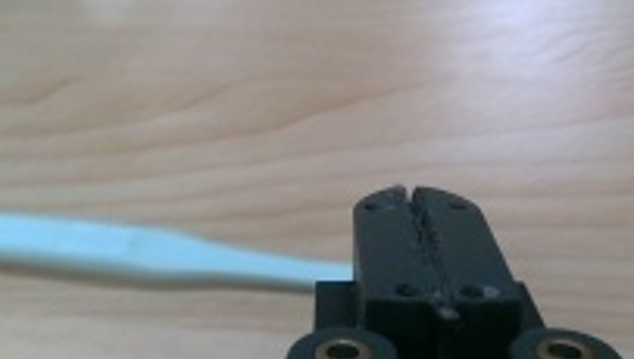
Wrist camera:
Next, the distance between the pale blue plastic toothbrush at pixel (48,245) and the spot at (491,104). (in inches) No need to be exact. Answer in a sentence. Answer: It comes to 5 inches.
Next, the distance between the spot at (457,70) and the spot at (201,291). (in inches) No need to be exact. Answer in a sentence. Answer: It comes to 4 inches.
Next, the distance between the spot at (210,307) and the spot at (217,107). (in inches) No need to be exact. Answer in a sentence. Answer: It comes to 3 inches.
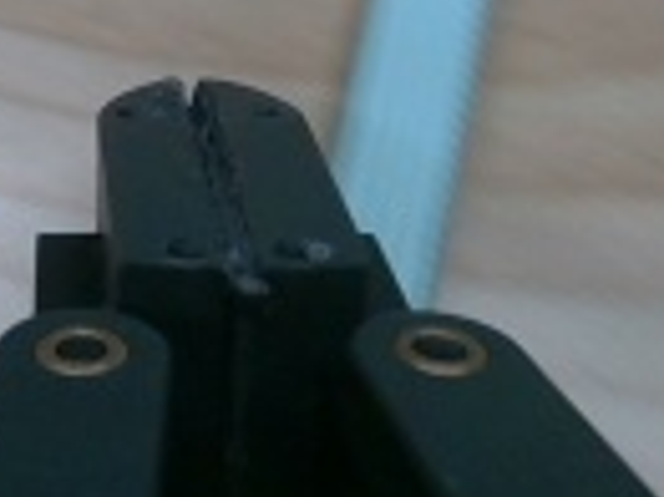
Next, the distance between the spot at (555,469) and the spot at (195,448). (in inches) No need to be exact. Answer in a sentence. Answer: It comes to 1 inch.
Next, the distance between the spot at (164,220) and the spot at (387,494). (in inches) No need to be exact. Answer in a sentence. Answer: It comes to 1 inch.
